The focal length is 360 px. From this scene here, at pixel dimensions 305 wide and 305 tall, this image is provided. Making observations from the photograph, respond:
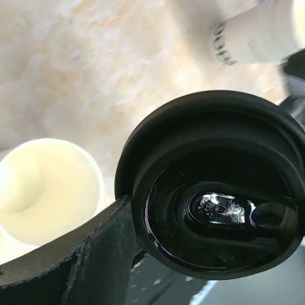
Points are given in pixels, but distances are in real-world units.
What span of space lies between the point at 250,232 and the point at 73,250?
7.9 cm

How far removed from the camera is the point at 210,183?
136 millimetres

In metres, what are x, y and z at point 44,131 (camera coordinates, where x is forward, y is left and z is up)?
(0.414, 0.112, 0.022)

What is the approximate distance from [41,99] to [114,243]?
327 mm

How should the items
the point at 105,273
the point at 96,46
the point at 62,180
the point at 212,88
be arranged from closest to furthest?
the point at 105,273
the point at 62,180
the point at 96,46
the point at 212,88

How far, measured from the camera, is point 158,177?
139 millimetres

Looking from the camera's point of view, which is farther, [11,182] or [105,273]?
[11,182]

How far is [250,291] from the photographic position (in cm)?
60.7

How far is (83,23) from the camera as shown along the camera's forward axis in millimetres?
435

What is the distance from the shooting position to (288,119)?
13.3cm

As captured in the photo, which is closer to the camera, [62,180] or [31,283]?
[31,283]

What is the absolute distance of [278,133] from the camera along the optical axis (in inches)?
5.28

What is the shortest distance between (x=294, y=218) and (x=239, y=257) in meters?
0.03

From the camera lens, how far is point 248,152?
12.9 centimetres

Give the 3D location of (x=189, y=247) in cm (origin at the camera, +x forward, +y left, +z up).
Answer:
(14.9, -1.6, -3.9)

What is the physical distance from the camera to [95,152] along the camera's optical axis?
0.45 metres

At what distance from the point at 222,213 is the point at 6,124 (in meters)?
0.31
